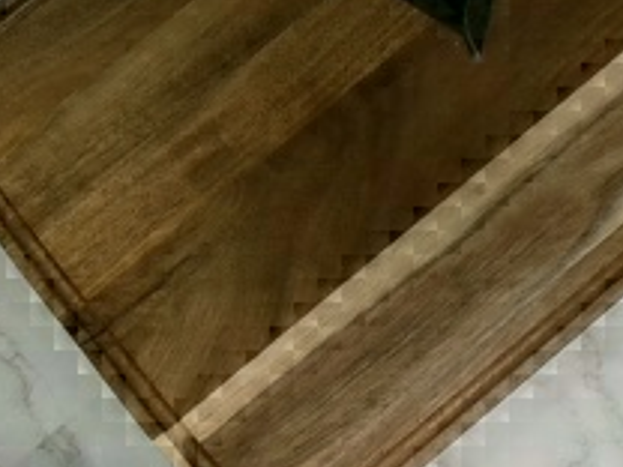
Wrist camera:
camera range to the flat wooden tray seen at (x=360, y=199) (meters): 0.443
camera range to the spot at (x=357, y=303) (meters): 0.436
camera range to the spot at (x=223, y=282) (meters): 0.448
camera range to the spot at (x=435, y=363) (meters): 0.428
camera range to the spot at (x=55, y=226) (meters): 0.465
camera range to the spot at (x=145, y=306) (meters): 0.452
